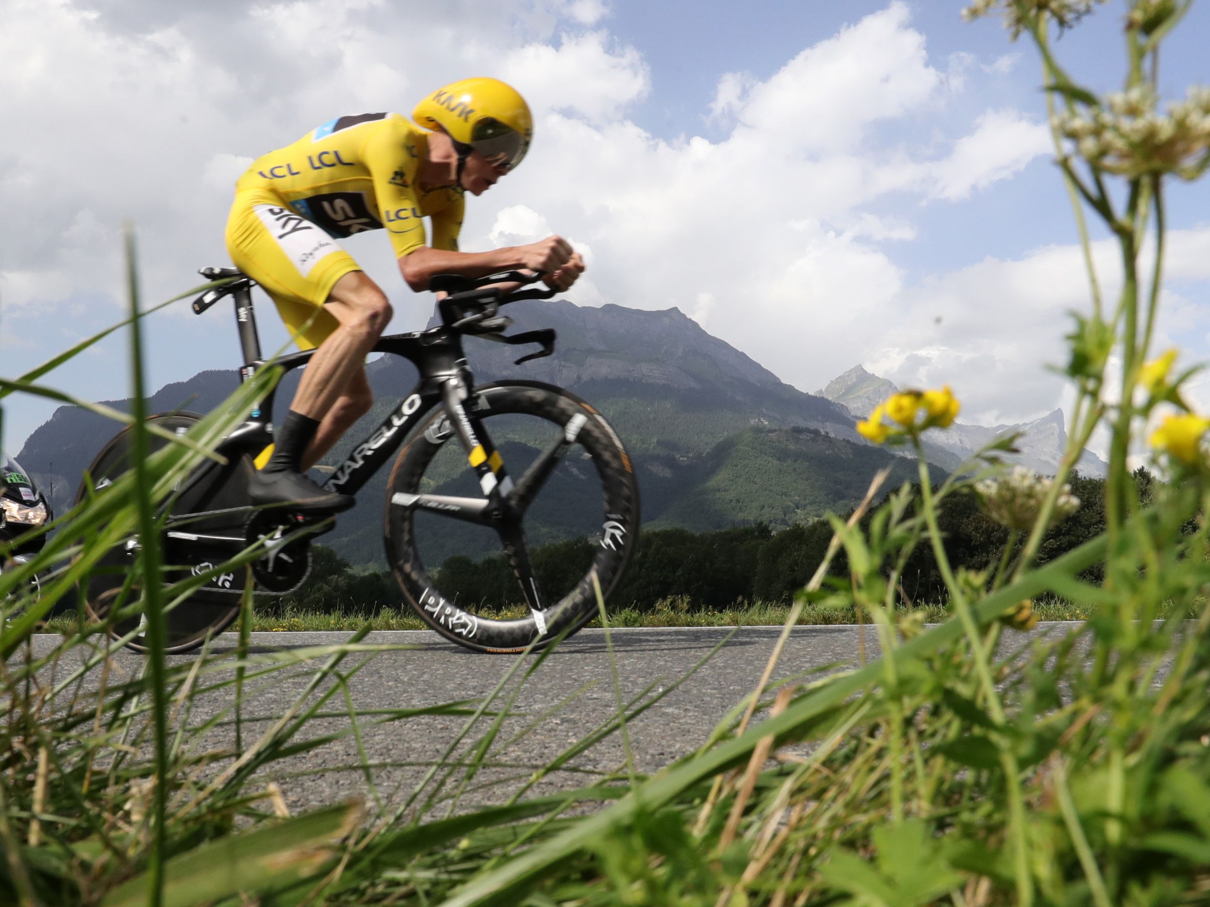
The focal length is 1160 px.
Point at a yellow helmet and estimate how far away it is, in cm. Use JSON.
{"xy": [481, 117], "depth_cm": 293.8}
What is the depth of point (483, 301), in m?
2.950
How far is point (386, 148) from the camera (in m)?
2.832
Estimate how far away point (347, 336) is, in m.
2.824
